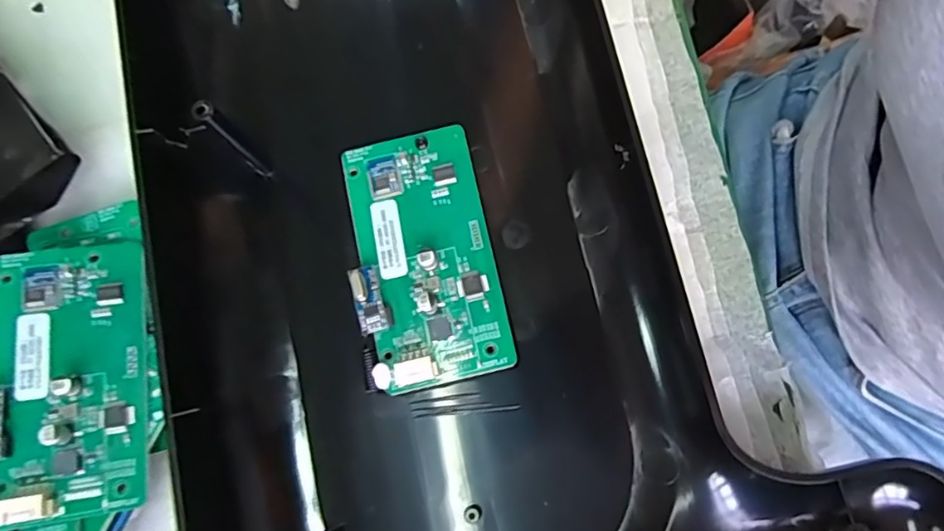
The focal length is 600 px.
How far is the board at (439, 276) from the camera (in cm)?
21.7
